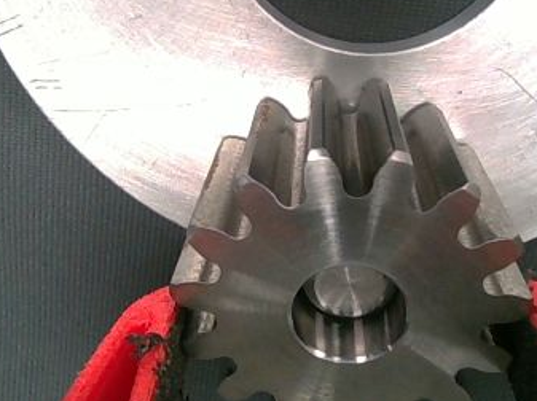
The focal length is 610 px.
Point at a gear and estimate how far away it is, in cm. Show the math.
Location: (349, 269)
Edges: (196, 206), (509, 321)
Apparent size = sqrt((509 - 196)^2 + (321 - 206)^2) = 333 px
True size: about 4.4 cm
Distance = focal length * true size / apparent size = 610 * 4.4 / 333 = 8.1 cm
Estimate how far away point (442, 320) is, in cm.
8.0
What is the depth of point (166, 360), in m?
0.075
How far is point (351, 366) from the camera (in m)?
0.083
